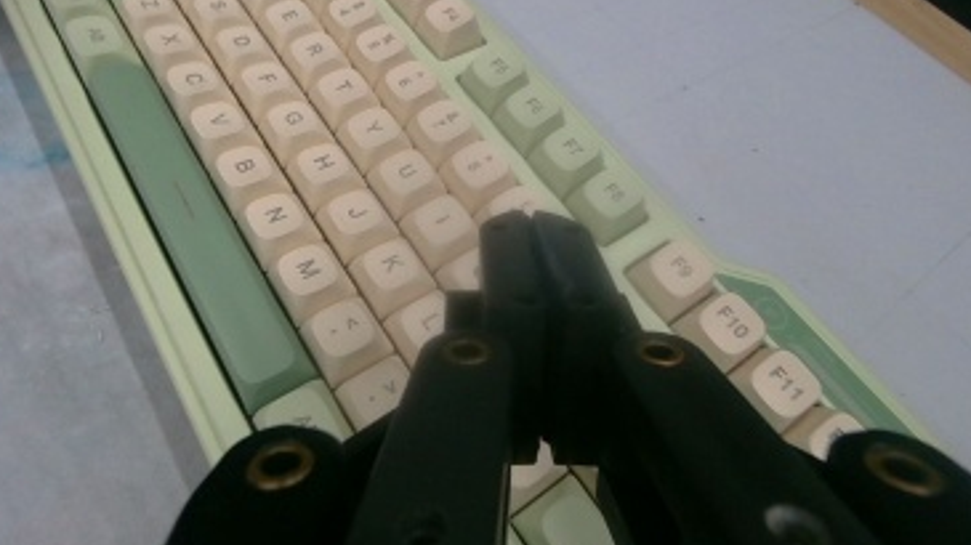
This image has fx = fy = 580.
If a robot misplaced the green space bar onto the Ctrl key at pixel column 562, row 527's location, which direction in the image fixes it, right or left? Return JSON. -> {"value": "left"}
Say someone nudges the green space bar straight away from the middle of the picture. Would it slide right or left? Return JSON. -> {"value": "left"}
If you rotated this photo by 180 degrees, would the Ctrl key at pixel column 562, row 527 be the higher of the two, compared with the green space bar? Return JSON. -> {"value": "yes"}
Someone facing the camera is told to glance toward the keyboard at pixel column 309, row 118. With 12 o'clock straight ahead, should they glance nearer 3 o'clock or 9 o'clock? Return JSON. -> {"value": "3 o'clock"}
